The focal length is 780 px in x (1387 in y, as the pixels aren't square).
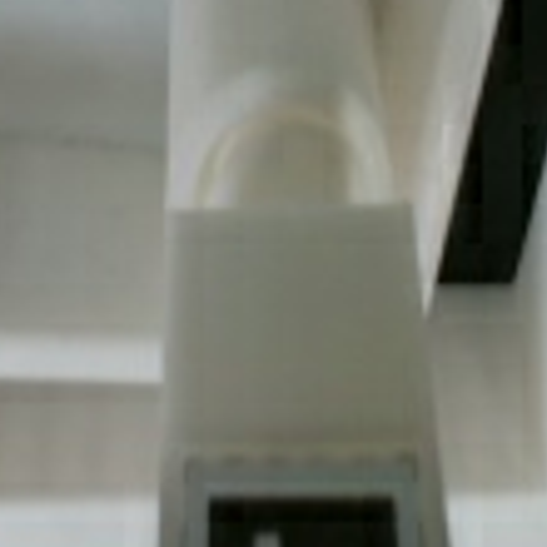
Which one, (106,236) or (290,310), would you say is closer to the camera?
(290,310)

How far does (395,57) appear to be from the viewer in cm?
12.6

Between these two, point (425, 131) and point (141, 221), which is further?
point (141, 221)

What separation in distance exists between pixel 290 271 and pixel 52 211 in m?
0.071

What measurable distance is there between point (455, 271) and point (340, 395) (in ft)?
0.315

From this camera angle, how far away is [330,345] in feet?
0.265

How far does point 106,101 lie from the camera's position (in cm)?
13.9

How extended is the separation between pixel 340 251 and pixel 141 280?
60 mm

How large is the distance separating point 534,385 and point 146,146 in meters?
0.082

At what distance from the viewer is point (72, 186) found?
14.3 cm

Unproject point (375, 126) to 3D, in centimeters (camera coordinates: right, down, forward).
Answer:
(1.5, -1.2, 11.4)

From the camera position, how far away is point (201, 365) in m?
0.080

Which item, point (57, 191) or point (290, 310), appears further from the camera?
point (57, 191)

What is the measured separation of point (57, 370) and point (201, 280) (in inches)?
2.23

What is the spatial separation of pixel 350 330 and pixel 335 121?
0.031m

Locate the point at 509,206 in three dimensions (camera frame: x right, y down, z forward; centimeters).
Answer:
(4.8, -0.8, 16.0)

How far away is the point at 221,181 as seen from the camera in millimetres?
109

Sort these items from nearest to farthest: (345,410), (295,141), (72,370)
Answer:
(345,410) < (295,141) < (72,370)

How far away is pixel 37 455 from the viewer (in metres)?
0.152

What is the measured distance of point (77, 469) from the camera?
0.152 meters

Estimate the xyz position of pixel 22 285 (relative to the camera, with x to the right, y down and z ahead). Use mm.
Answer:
(-43, 1, 133)

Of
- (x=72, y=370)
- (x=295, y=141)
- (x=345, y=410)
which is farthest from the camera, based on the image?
(x=72, y=370)

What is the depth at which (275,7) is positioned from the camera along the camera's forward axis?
11.0 centimetres
